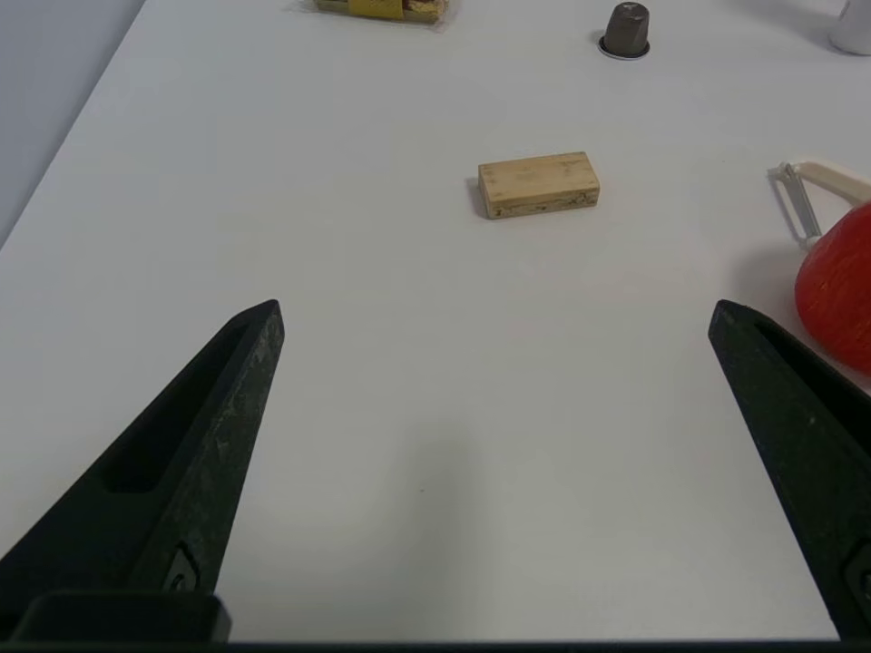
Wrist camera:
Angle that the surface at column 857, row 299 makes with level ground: 79°
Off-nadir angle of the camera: 36°
